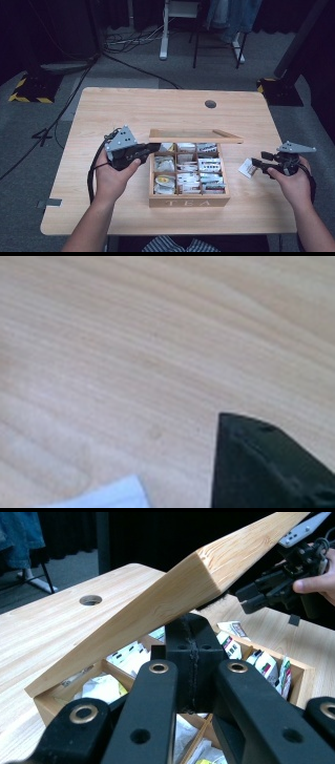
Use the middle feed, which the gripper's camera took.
Question: Work out whether the spot at (12, 311) or the spot at (70, 426) is the more distant one.
Answer: The spot at (12, 311)

Question: I'm checking: the spot at (243, 268) further than 0.6 m from the camera? Reply YES or NO.
Answer: NO

Question: What's the camera's distance to the spot at (12, 390)?
Answer: 0.192 m

Question: Depth reading at the spot at (39, 302)?
Answer: 0.222 m

Question: Which is nearer to us in this shot, the spot at (41, 356) or the spot at (312, 262)?
Answer: The spot at (41, 356)

Question: I need the actual distance from the spot at (243, 268) to the spot at (12, 390), not the on-screen one.
Answer: 0.119 m

